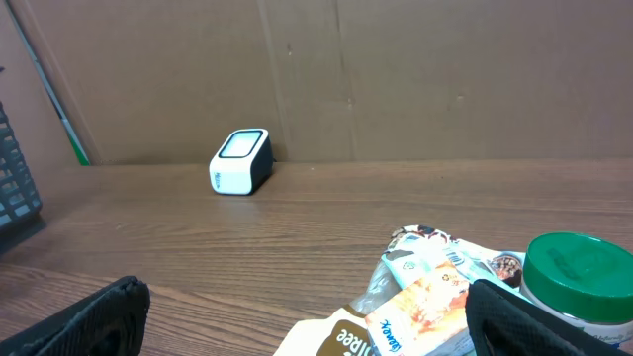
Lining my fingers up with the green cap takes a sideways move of 181 mm right.
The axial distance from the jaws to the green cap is 102 mm.
